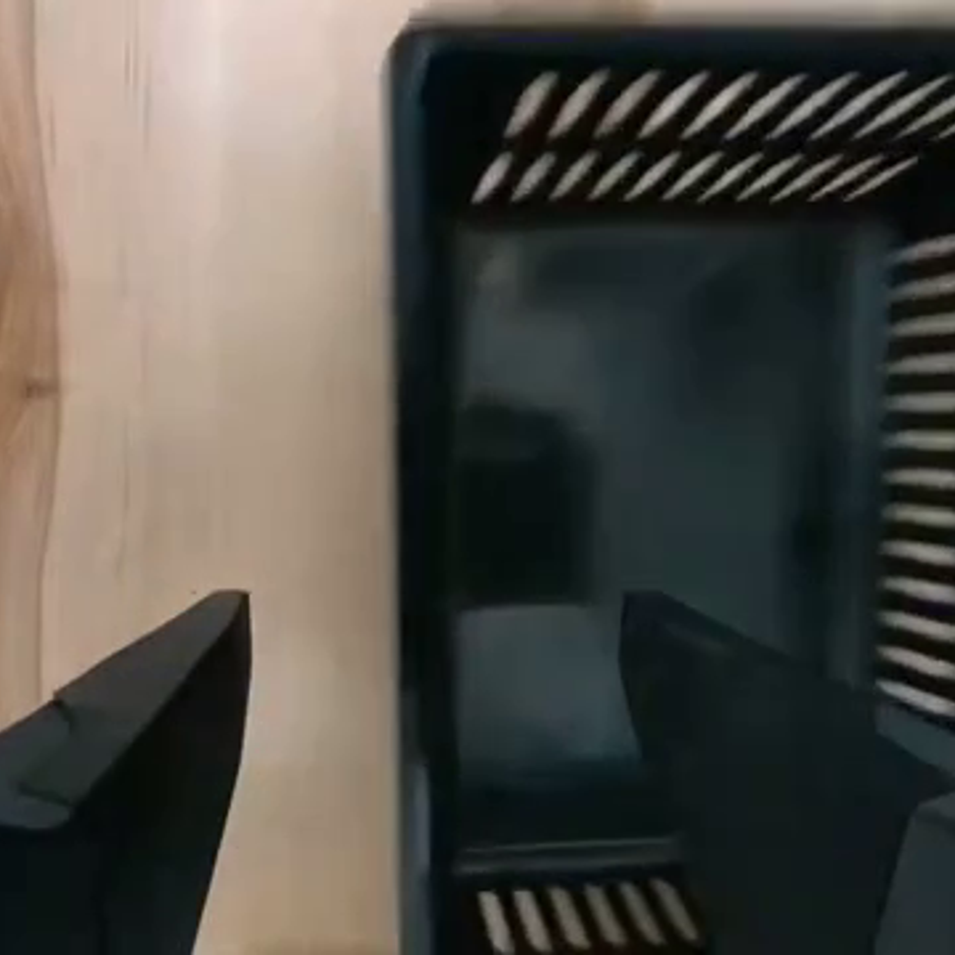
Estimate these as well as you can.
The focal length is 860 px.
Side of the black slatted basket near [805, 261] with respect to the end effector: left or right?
Right!
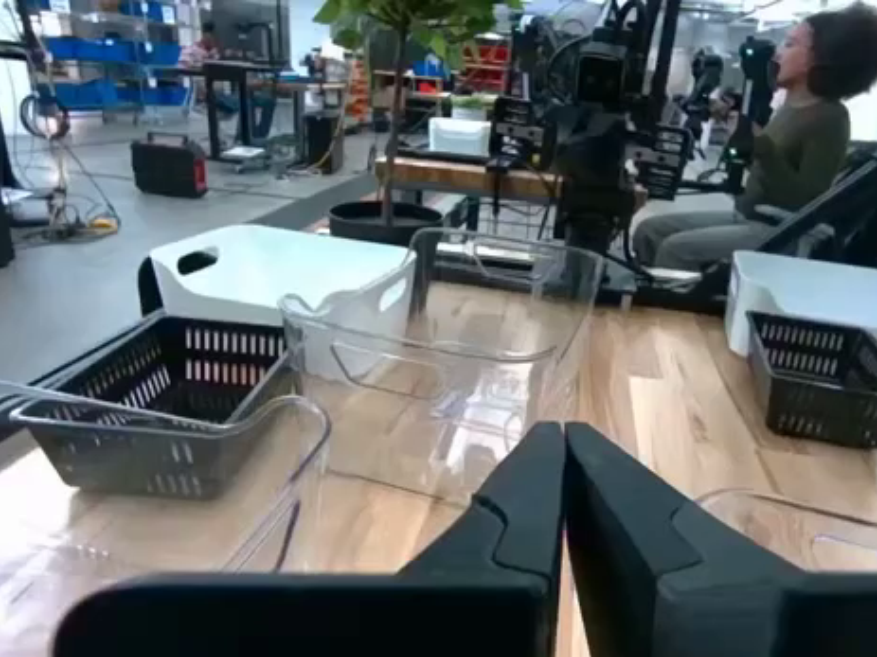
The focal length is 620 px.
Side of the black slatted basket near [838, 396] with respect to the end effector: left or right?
Right!
